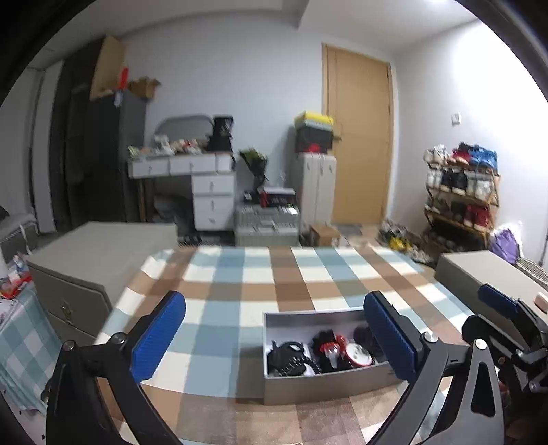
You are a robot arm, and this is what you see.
the spot at <282, 158> camera range: 80 inches
range to the spot at <270, 113>: 73 inches
the bench located at <219, 308> distance from viewpoint: 13 inches
the spot at <364, 372> distance to camera: 6 inches
